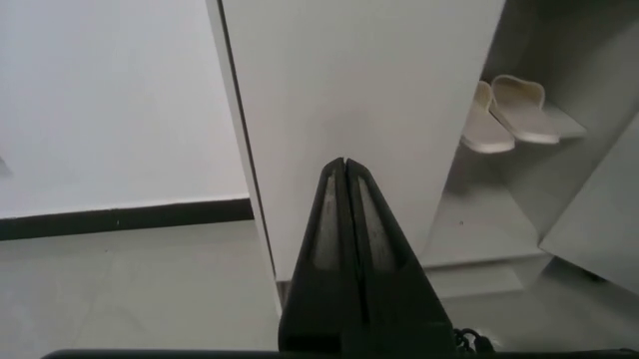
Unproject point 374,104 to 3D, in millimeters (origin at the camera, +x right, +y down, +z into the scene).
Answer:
(60, -84, 350)

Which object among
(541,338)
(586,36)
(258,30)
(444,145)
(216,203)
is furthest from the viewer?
(216,203)

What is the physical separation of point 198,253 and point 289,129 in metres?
0.562

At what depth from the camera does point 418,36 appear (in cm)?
30.8

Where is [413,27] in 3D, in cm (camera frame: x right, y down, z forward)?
(8.7, -14.3, 30.2)

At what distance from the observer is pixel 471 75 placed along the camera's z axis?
13.48 inches

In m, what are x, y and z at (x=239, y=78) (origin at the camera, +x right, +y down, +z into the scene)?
(-0.075, -0.099, 0.310)

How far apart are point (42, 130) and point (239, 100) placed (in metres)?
0.580

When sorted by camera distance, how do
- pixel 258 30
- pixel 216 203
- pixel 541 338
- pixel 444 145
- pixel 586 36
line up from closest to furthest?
1. pixel 258 30
2. pixel 444 145
3. pixel 586 36
4. pixel 541 338
5. pixel 216 203

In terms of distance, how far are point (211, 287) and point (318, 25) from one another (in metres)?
0.630

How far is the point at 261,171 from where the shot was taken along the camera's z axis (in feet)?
1.273

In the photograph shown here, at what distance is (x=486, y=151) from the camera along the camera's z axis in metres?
0.455

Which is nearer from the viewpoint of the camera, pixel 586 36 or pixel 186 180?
pixel 586 36

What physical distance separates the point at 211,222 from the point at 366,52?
0.669m

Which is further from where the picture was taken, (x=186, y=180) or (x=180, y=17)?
(x=186, y=180)

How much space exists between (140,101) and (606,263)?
2.878ft

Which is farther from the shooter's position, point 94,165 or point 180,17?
point 94,165

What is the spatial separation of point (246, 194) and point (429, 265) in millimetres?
455

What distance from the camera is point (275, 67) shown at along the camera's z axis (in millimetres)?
308

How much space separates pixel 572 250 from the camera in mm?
569

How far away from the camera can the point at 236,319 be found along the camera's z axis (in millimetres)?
684

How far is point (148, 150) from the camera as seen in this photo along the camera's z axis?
27.76 inches

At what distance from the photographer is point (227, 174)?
76.9cm
